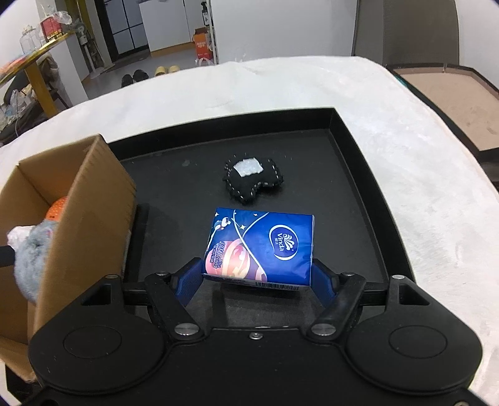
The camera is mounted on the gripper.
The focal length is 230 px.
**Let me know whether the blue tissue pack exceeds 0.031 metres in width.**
Yes.

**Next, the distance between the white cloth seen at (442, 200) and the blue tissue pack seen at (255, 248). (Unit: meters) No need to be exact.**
0.23 metres.

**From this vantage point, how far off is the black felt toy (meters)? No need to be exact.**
0.23 metres.

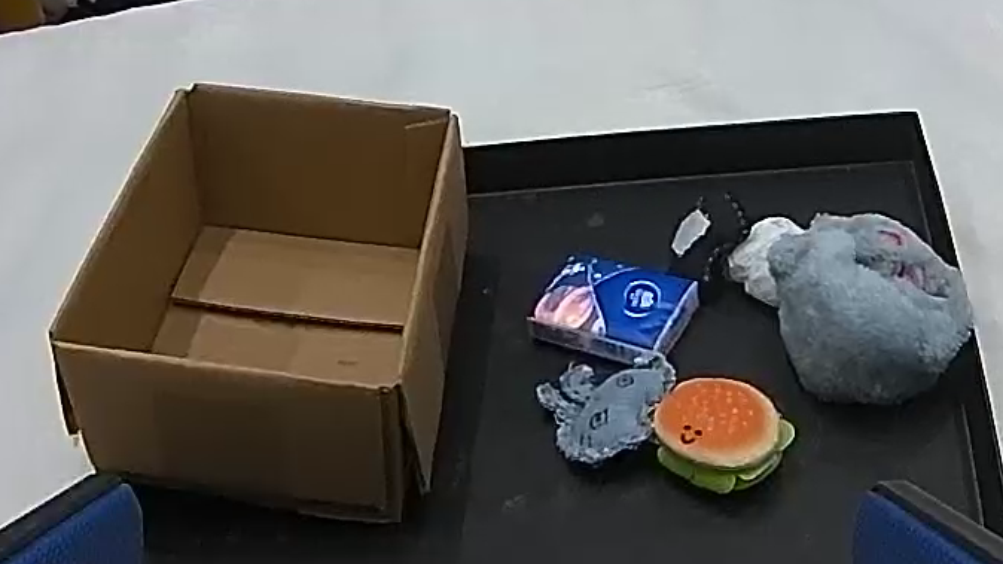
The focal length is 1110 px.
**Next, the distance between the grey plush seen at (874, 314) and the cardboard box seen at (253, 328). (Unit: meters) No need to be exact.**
0.31 metres.

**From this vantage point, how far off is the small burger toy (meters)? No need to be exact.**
0.45 metres.

